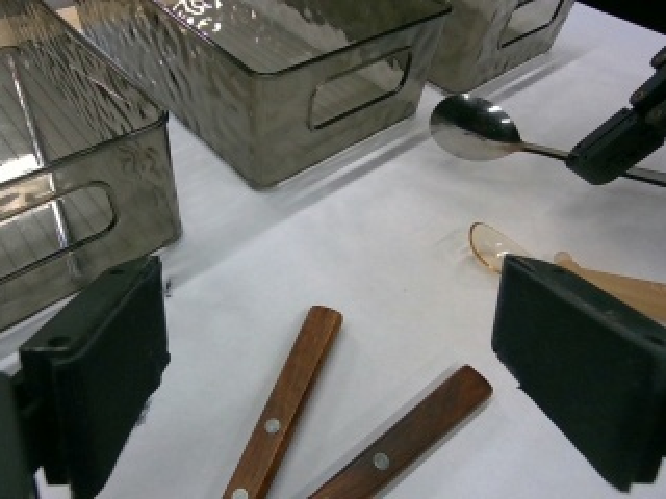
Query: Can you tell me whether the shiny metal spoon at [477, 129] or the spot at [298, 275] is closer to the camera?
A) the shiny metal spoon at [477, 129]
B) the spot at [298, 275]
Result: B)
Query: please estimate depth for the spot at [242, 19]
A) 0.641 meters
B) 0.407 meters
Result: B)
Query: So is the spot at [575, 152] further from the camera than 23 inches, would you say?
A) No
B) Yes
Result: A)
